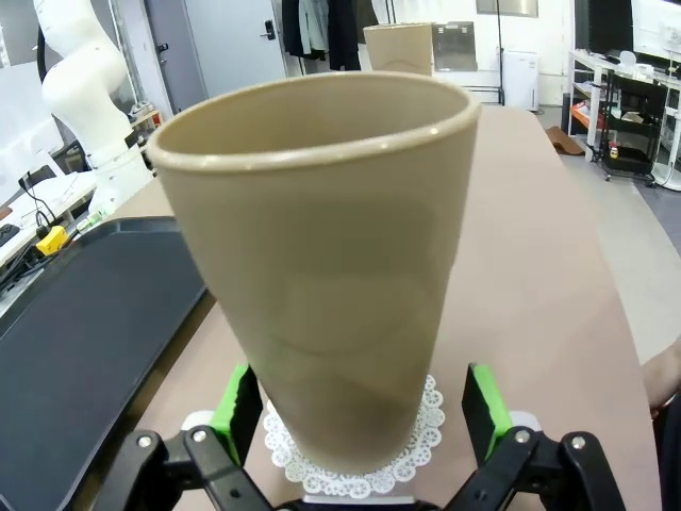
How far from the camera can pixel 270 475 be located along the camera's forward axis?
0.174m

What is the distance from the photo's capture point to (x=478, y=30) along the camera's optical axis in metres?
3.038

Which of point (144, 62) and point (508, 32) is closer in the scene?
point (508, 32)

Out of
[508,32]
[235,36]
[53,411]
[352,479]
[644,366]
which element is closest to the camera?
[352,479]

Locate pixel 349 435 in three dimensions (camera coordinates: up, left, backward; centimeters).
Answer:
(-6.0, -0.3, -12.8)

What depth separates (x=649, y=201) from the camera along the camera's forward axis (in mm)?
1781

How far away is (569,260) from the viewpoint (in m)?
0.264

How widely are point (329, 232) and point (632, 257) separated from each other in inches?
77.31

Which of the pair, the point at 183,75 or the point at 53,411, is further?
the point at 183,75

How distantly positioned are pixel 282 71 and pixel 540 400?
3948mm

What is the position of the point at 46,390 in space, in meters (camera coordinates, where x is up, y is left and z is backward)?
(-0.098, 0.237, -0.229)

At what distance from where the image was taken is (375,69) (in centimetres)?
43.8

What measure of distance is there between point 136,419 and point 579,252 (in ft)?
1.137

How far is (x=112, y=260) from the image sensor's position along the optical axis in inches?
14.53

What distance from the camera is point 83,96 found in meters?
0.504

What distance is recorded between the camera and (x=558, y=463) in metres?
0.081

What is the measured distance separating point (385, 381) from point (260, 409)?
6.0 cm

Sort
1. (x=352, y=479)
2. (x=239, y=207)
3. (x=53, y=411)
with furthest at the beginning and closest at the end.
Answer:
(x=53, y=411) → (x=352, y=479) → (x=239, y=207)

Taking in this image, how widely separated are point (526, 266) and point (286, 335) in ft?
0.783

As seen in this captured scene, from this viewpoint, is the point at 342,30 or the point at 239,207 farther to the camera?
the point at 342,30

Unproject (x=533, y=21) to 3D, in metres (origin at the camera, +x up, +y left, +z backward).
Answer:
(2.376, -1.844, -2.809)

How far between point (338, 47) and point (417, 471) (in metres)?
3.858

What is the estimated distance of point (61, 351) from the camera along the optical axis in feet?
0.866
